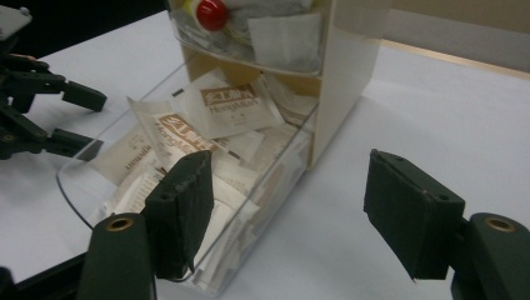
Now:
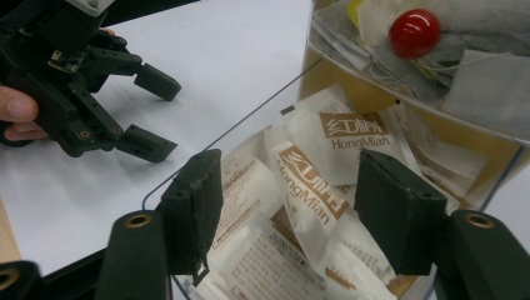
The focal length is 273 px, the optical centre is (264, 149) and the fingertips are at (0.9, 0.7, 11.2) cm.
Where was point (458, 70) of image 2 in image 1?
[250, 33]
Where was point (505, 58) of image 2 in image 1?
[267, 20]
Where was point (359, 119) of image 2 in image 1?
[233, 89]
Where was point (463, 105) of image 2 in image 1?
[265, 57]
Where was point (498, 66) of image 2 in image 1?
[267, 26]
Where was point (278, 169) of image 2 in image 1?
[156, 129]
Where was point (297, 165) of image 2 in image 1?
[175, 126]
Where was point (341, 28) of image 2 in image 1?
[189, 21]
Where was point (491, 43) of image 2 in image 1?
[256, 12]
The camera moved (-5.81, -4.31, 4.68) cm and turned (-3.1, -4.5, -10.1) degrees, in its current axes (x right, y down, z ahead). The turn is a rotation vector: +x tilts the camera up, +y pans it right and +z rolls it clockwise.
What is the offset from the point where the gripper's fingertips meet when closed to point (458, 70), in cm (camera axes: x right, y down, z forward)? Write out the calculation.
In image 1: (250, 33)
Lens distortion: small
With the camera's turn undone = (250, 33) rotated by (3.1, 4.5, 10.1) degrees = (294, 16)
Parallax in x = 294 - 458 = -164 px
Pixels from centre = 294 - 264 = 30 px
Depth = (focal length * move right - pixels from centre * move ahead) / parallax = (273 * (-5.81) - 30 * 4.68) / (-164) = (-1586.13 - 140.4) / (-164) = -1726.53 / (-164) = 10.5 cm
Right of the camera = (x - centre x) * depth / focal length = (458 - 264) * 10.5 / 273 = 7.5 cm
Down from the camera = (y - centre y) * depth / focal length = (70 - 149) * 10.5 / 273 = -3.0 cm
Offset = (right, down, depth) - fingertips = (7.5, -3.0, 10.5) - (0.9, 0.7, 11.2) = (6.6, -3.7, -0.7) cm
Between the fingers? no
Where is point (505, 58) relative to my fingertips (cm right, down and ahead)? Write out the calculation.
In image 1: (267, 20)
Lens distortion: small
With the camera's turn undone = (267, 20) rotated by (3.1, 4.5, 10.1) degrees = (314, 5)
Parallax in x = 314 - 505 = -191 px
Pixels from centre = 314 - 264 = 50 px
Depth = (focal length * move right - pixels from centre * move ahead) / parallax = (273 * (-5.81) - 50 * 4.68) / (-191) = (-1586.13 - 234) / (-191) = -1820.13 / (-191) = 9.5 cm
Right of the camera = (x - centre x) * depth / focal length = (505 - 264) * 9.5 / 273 = 8.4 cm
Down from the camera = (y - centre y) * depth / focal length = (58 - 149) * 9.5 / 273 = -3.2 cm
Offset = (right, down, depth) - fingertips = (8.4, -3.2, 9.5) - (0.9, 0.7, 11.2) = (7.5, -3.9, -1.7) cm
Between the fingers? no
